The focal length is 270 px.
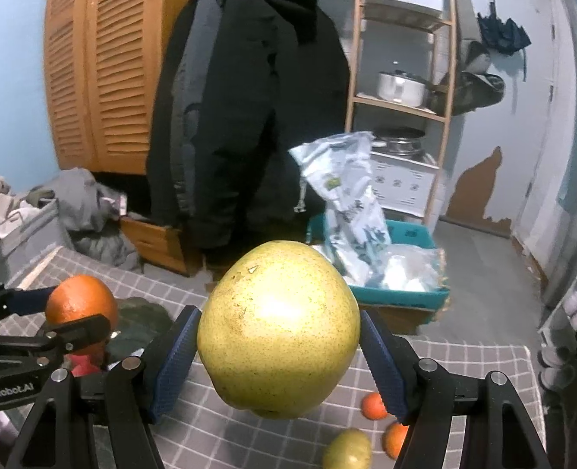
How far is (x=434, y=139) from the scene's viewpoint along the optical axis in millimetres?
862

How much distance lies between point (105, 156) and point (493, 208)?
2115 mm

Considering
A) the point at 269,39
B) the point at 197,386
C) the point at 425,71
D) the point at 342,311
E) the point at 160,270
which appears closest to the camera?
the point at 342,311

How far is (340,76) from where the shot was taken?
71.8cm

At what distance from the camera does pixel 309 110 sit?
586 millimetres

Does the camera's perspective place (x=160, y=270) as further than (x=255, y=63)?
Yes

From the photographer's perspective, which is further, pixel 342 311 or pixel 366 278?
pixel 366 278

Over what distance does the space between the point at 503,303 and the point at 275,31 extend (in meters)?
1.404

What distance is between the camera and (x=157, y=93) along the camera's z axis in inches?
22.66

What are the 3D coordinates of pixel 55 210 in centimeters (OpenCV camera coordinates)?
(-62.3, -7.1, 50.9)

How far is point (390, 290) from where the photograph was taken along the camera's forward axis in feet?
1.731

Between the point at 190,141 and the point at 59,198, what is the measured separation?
1.814 feet

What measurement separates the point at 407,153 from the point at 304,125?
393mm

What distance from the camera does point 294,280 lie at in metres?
0.092

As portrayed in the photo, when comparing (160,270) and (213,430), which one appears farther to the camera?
(160,270)

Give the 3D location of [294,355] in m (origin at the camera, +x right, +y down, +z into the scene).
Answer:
(0.002, 0.039, 0.080)

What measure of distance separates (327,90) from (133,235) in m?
0.893

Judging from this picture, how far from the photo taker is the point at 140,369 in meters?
0.065

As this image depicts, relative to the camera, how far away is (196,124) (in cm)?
56.1

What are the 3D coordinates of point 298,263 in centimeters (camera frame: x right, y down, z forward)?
(0.4, 1.1, 9.9)

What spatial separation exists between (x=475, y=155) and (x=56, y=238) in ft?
6.428

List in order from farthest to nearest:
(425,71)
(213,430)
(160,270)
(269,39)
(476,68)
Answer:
(160,270)
(425,71)
(476,68)
(269,39)
(213,430)

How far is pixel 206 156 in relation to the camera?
546 millimetres
